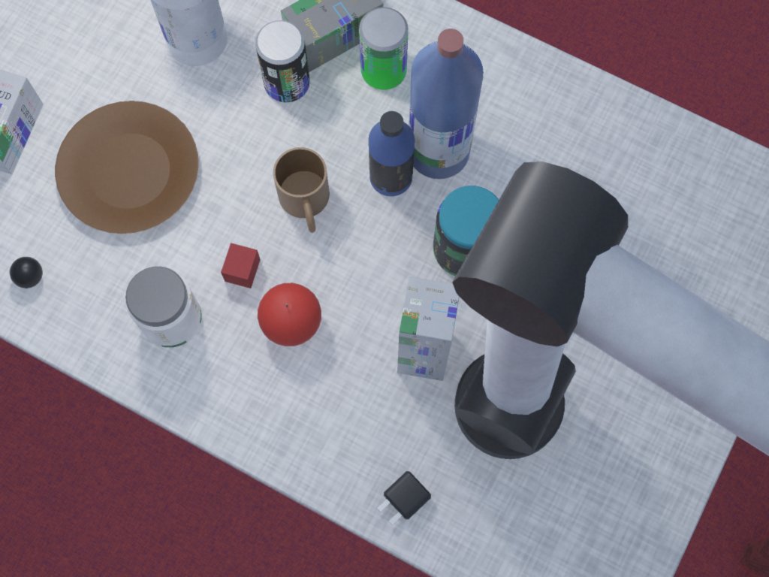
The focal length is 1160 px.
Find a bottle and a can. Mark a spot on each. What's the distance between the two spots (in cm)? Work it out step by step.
Bottle: pixel (391, 155), depth ≈ 148.3 cm
Can: pixel (383, 48), depth ≈ 154.1 cm
Offset across the image ≈ 14.9 cm
Depth offset = 154.1 - 148.3 = 5.8 cm
Distance = √(offset across the image² + depth offset²) = √(14.9² + 5.8²) = 16.0 cm
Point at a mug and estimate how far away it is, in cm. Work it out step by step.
Pixel: (300, 180)
Edge pixels: (296, 147), (305, 219)
Size in pixels = √((305 - 296)² + (219 - 147)²) = 73 px
Real size ≈ 9.8 cm
Depth = focal length · real size / size in pixels = 1160 · 9.8 / 73 = 155.7 cm
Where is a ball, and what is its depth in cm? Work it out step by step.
Pixel: (25, 272)
Edge pixels: (10, 272), (42, 272)
Size in pixels = 42 - 10 = 32 px
Real size ≈ 4.1 cm
Depth = focal length · real size / size in pixels = 1160 · 4.1 / 32 = 148.6 cm
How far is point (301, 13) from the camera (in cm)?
160.7
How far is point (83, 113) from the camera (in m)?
1.645
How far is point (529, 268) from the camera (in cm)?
92.0
